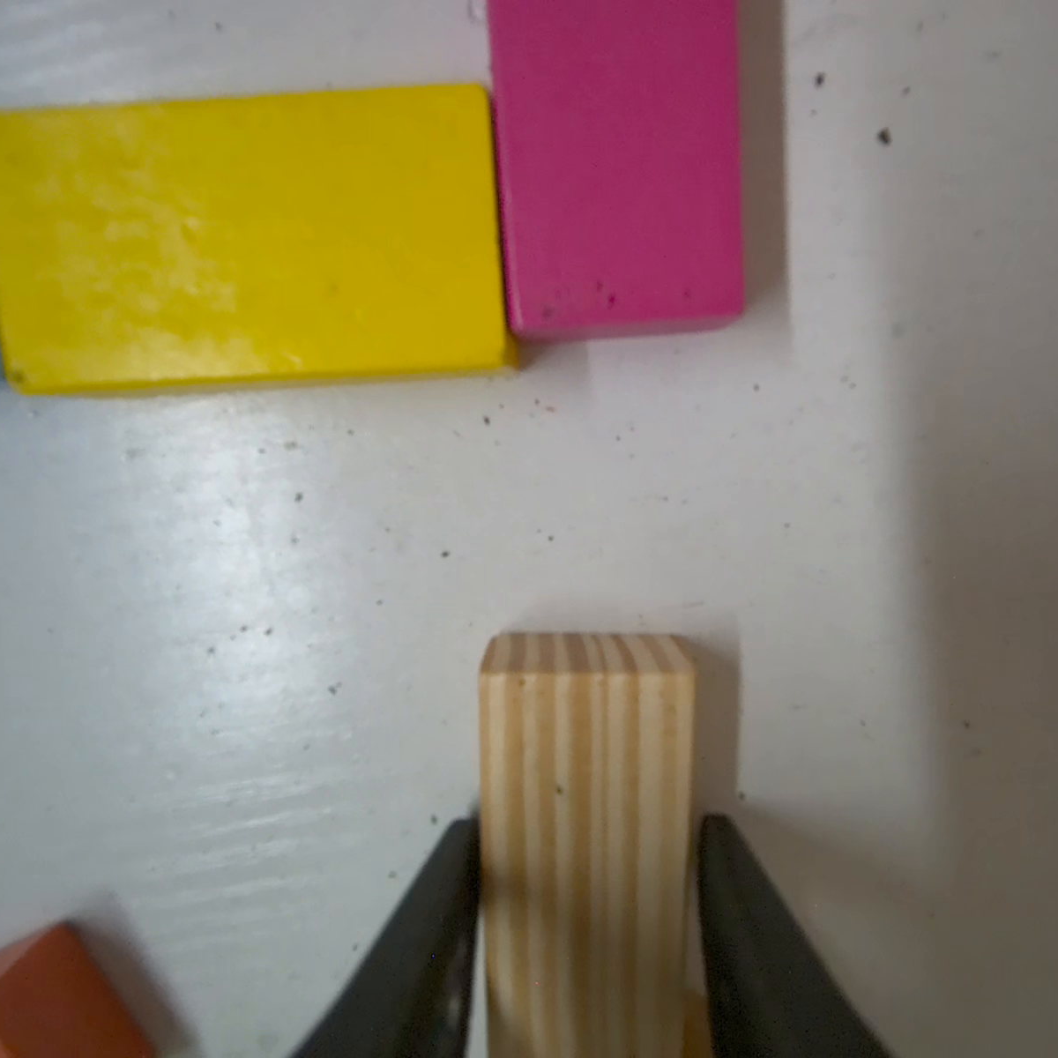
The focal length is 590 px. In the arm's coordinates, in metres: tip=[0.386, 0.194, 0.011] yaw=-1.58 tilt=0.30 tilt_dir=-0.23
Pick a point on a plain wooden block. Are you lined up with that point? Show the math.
Plain wooden block: at (590, 777)
Where the gripper would land: (586, 856)
Offset right in the picture ≈ 0.000 m
Offset up in the picture ≈ 0.020 m
Picture right, in the arm's axes = (cos(yaw), sin(yaw)) = (cos(-1.58), sin(-1.58)) = (-0.009, -1.000)
Picture up, in the arm's axes = (-sin(yaw), cos(yaw)) = (1.000, -0.009)
Move = offset right · picture right + offset up · picture up = 0.000 · (-0.009, -1.000) + 0.020 · (1.000, -0.009) = (0.020, 0.000) m
Target = tip + move = (0.386, 0.194) + (0.020, 0.000) = (0.406, 0.194) m
Distance to move = √(0.020² + 0.000²) = 0.02000 m
Lined up (within 0.02 m)? 0.02000 ≥ 0.02, so no
